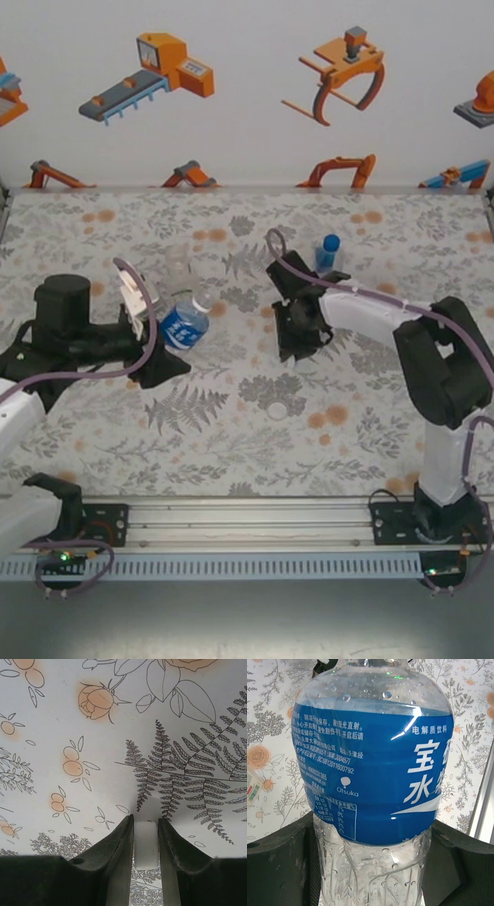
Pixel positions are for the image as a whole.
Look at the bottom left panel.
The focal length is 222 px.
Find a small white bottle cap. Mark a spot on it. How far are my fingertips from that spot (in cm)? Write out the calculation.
Where the fingertips would meet: pixel (145, 821), depth ≈ 14.9 cm
Small white bottle cap: pixel (146, 847), depth ≈ 14.4 cm
Forward = object depth - fingertip depth = 14.4 - 14.9 = -0.5 cm
Right of the fingertips ≈ 0.0 cm
Down from the fingertips ≈ 1.6 cm
Total distance = √(forward² + right² + down²) = √((-0.5)² + 0.0² + 1.6²) = 1.7 cm
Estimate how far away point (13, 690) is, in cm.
11.5
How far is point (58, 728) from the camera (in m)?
0.123
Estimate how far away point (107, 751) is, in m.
0.126
